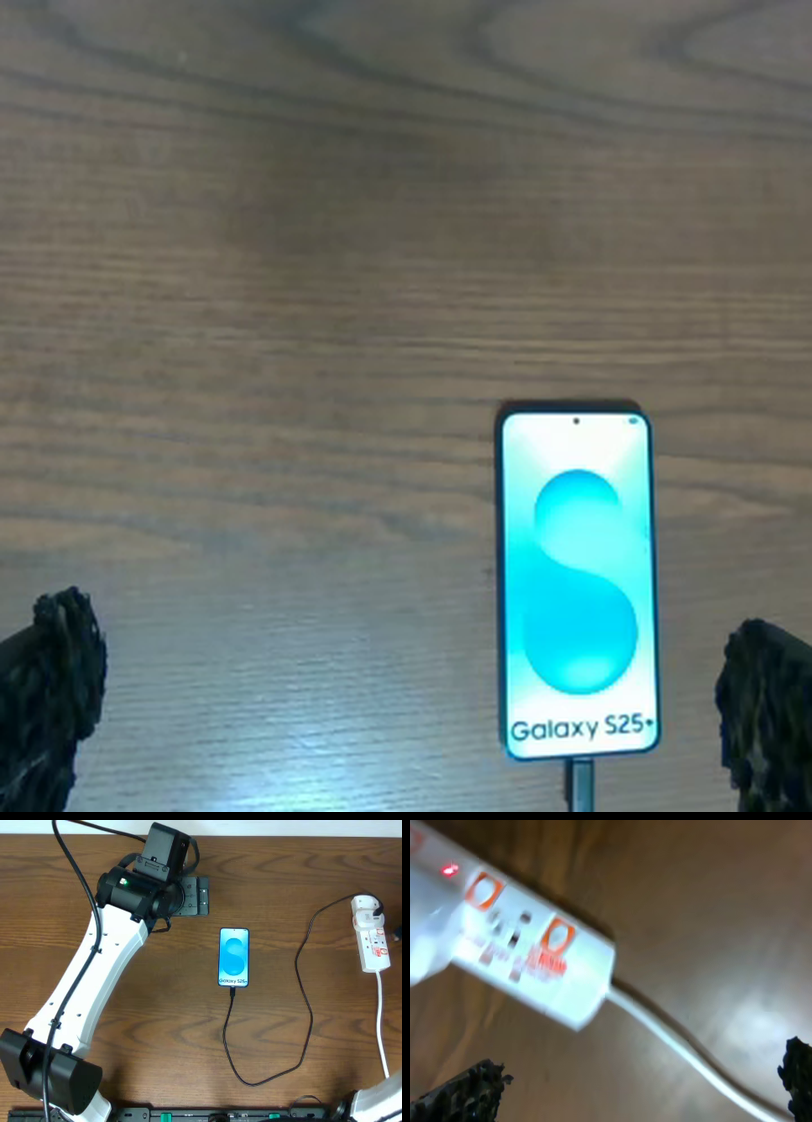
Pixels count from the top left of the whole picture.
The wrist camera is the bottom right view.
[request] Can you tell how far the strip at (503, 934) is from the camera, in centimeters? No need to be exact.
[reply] 19
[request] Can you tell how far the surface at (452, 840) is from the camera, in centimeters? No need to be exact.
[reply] 20
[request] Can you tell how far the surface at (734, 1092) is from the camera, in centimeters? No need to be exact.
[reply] 23
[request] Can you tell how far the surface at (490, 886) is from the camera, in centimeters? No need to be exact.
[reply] 18
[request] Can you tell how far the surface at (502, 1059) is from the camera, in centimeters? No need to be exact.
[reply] 25
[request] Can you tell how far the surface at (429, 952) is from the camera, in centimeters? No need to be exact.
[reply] 17
